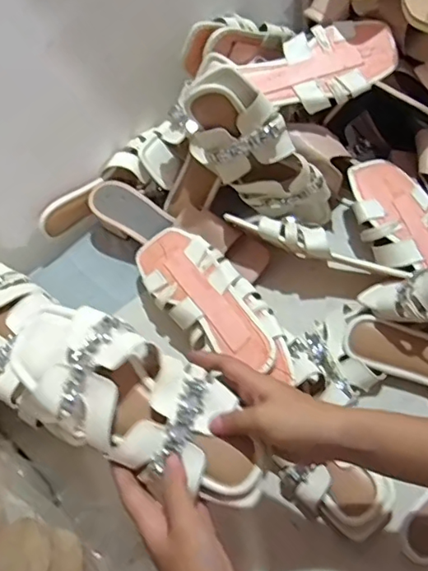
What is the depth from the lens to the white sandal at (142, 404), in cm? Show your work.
Edges: (17, 332), (261, 477)
Actual size across the view ≈ 23.6 cm
Apparent size = √((261 - 17)² + (477 - 332)²) = 284 px
Focal length ≈ 540 px
Distance from the camera = focal length × actual size / apparent size = 540 × 23.6 / 284 = 44.9 cm
